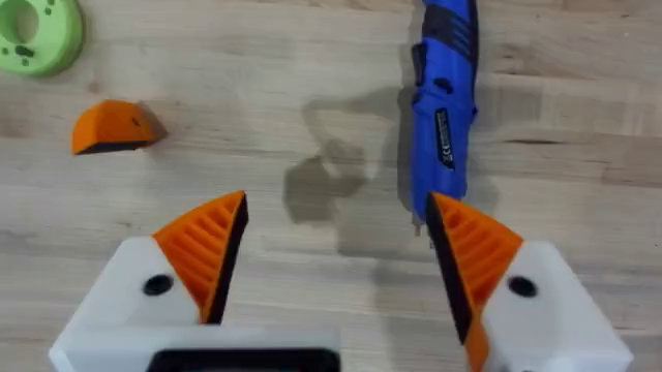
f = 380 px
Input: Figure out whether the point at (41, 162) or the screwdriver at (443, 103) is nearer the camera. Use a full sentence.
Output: Of the screwdriver at (443, 103) and the point at (41, 162), the shallower in depth is the screwdriver at (443, 103).
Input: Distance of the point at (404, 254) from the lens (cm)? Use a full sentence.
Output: The camera sees the point at (404, 254) at a depth of 36.8 centimetres.
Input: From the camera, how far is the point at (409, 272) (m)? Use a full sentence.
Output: The range from the camera to the point at (409, 272) is 0.371 metres.
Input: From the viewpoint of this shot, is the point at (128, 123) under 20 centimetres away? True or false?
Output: false
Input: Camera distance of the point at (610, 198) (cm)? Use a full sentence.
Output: The range from the camera to the point at (610, 198) is 35.7 centimetres.
